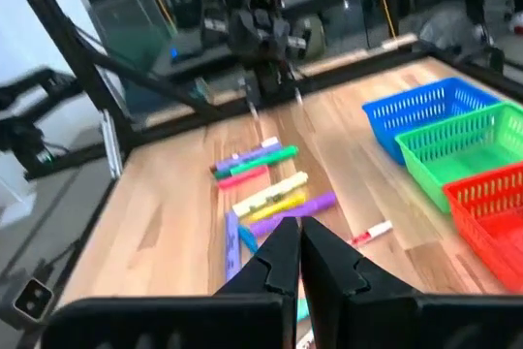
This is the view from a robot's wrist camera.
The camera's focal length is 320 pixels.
The Euclidean distance from the gripper fingertips to the purple marker at (261, 227) is 12 inches.
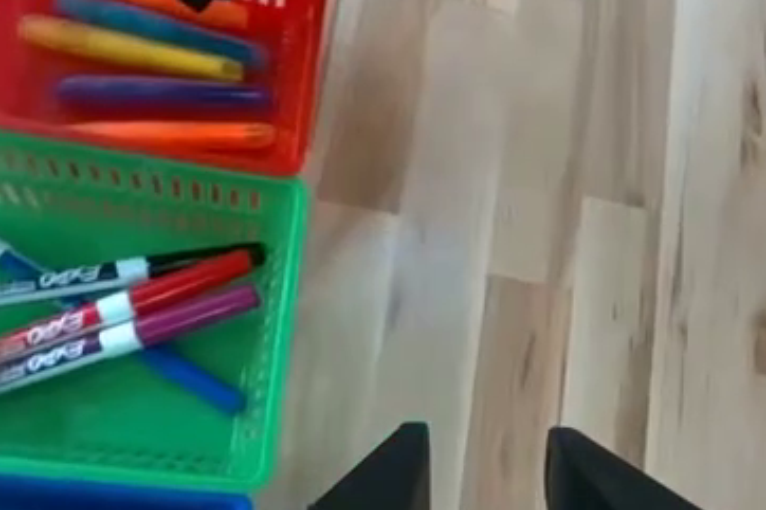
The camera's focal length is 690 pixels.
The Euclidean distance from the gripper fingertips to the red label at (75, 322) is 8 inches.
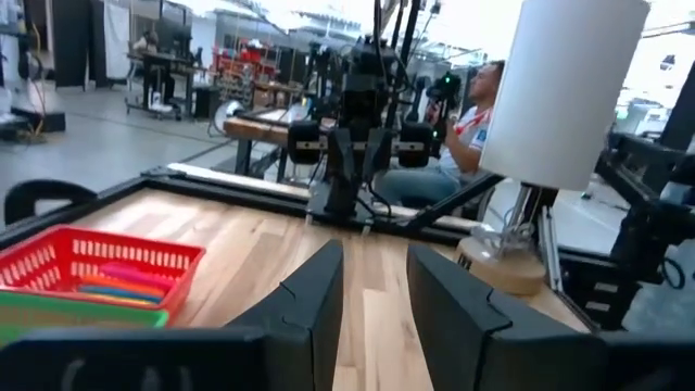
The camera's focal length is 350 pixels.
The Euclidean distance from the gripper fingertips to the red basket at (45, 264) is 16 inches.
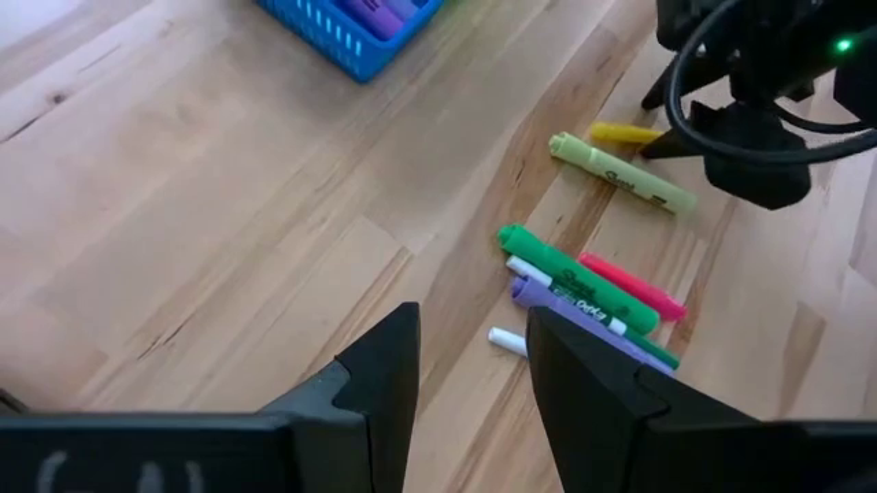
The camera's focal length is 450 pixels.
The Euclidean distance from the gripper fingertips to the pale yellow-green marker at (570, 149) is 10 inches.
